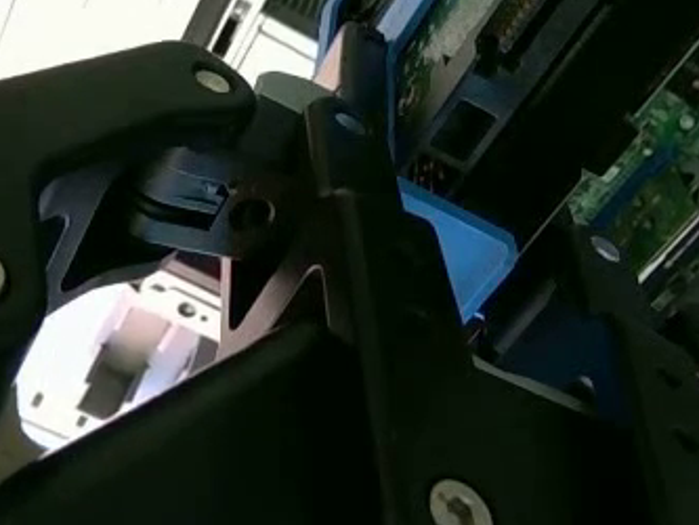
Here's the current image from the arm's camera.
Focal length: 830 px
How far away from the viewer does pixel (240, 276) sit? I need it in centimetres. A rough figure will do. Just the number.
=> 12
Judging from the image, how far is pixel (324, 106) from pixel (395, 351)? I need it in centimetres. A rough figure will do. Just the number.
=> 5
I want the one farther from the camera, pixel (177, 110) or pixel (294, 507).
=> pixel (177, 110)
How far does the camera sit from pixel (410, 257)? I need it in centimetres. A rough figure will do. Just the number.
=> 9
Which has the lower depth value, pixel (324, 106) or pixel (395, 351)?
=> pixel (395, 351)
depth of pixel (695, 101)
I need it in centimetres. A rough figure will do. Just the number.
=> 47
